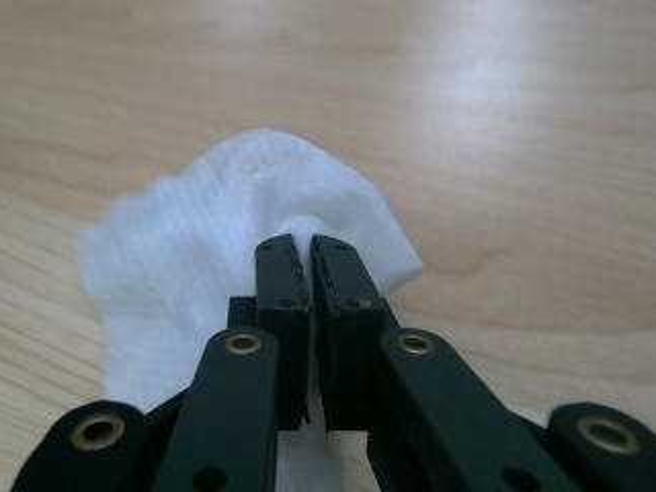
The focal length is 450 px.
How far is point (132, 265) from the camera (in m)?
0.122
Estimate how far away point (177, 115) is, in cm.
18.0
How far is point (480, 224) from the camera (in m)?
0.141
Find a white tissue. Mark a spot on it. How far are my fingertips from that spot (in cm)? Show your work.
Where the fingertips would meet: pixel (300, 271), depth ≈ 11.2 cm
White tissue: pixel (169, 249), depth ≈ 12.5 cm
Forward = object depth - fingertip depth = 12.5 - 11.2 = 1.3 cm
Right of the fingertips ≈ -3.6 cm
Down from the fingertips ≈ -0.6 cm
Straight-line distance = √(forward² + right² + down²) = √(1.3² + (-3.6)² + (-0.6)²) = 3.9 cm
